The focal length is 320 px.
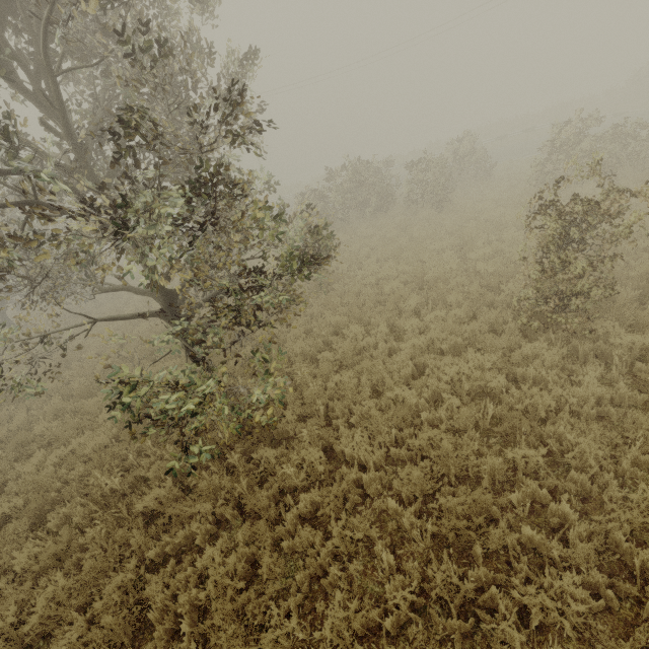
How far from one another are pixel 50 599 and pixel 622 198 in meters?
11.0

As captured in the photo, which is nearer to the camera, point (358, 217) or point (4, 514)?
point (4, 514)

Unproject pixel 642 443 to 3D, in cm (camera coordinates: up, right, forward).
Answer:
(-158, 422, 431)

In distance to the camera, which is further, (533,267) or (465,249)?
(465,249)

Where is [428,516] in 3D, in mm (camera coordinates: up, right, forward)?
(-2727, 1475, 4605)

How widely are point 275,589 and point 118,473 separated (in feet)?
15.4

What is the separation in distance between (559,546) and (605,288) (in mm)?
4615

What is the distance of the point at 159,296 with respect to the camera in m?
7.48

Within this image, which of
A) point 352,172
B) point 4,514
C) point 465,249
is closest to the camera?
point 4,514

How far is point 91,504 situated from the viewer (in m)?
5.80

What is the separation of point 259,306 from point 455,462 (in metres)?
4.04

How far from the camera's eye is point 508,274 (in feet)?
30.3

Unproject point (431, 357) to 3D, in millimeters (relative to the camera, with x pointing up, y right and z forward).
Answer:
(-723, 2346, 7117)

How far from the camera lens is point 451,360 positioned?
689cm

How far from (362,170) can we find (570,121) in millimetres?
9481

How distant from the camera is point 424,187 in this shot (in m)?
16.8

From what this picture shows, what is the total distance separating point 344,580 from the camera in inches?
157

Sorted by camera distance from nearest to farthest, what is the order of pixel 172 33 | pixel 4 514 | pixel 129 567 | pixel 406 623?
pixel 406 623 → pixel 129 567 → pixel 4 514 → pixel 172 33

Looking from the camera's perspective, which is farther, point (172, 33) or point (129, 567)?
point (172, 33)

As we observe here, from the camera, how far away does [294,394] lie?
7.43 metres

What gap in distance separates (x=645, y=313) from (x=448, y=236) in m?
8.20

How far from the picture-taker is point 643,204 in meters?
10.6

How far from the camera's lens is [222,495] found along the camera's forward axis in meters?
5.39
